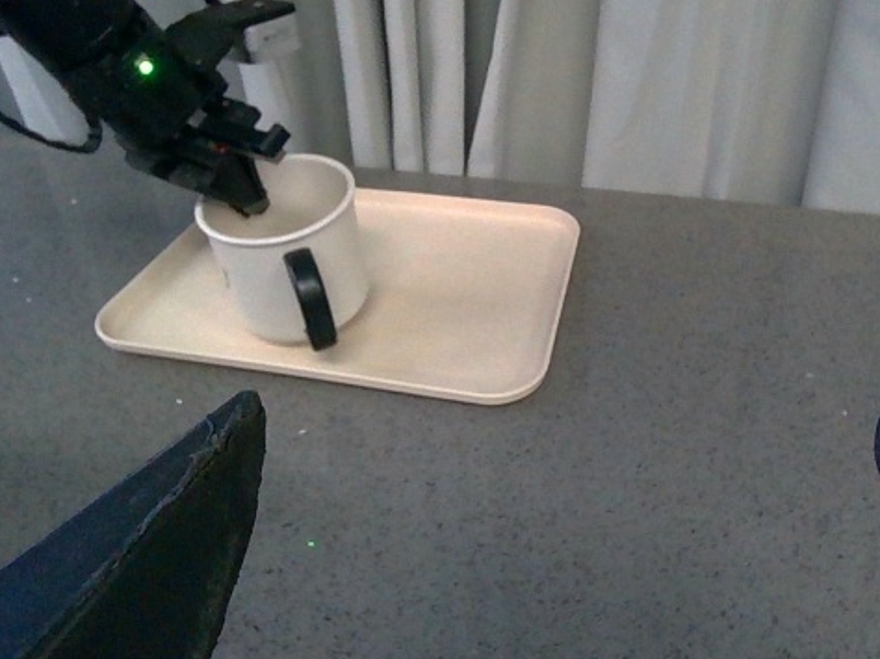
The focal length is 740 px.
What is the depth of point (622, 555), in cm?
35.7
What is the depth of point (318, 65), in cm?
69.2
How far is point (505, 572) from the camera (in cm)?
35.0
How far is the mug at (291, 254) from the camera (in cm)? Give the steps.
Physical span ≈ 8.8 cm
Endpoints: (229, 285), (356, 224)
Apparent span = √((356 - 229)² + (285 - 224)²) = 141 px
Distance = focal length × physical span / apparent span = 740 × 8.8 / 141 = 46.2 cm
